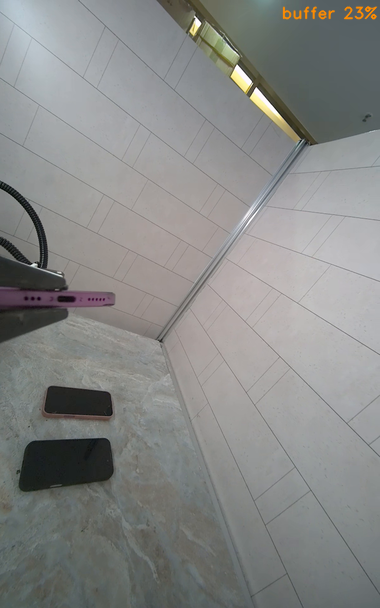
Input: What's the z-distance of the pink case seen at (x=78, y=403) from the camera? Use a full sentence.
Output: Along the camera's viewing axis, the pink case seen at (x=78, y=403) is 49.5 cm out.
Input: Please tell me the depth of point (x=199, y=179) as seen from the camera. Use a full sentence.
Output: The estimated depth of point (x=199, y=179) from the camera is 77.5 cm.
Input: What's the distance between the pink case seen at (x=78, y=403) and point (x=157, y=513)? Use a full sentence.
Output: Measured in 3D, the distance from the pink case seen at (x=78, y=403) to point (x=157, y=513) is 25.8 cm.
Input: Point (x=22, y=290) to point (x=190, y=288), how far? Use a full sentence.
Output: The vector from point (x=22, y=290) to point (x=190, y=288) has a length of 88.0 cm.
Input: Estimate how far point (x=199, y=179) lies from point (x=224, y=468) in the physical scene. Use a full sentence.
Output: The estimated distance from point (x=199, y=179) to point (x=224, y=468) is 88.3 cm.
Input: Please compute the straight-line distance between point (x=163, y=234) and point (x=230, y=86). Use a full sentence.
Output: The real-world distance between point (x=163, y=234) and point (x=230, y=86) is approximately 50.4 cm.
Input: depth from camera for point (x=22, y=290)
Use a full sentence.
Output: Seen from the camera, point (x=22, y=290) lies at a depth of 7.8 cm.
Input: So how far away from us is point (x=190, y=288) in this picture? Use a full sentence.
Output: The distance from the camera to point (x=190, y=288) comes out to 95.1 cm.
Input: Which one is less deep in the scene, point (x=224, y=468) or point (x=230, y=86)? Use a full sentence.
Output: In the comparison between point (x=224, y=468) and point (x=230, y=86), the closer to the camera is point (x=224, y=468).
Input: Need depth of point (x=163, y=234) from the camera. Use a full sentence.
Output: From where the picture was taken, point (x=163, y=234) is about 82.6 cm away.
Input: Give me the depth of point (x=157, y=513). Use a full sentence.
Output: Point (x=157, y=513) appears at a camera distance of 40.4 cm.
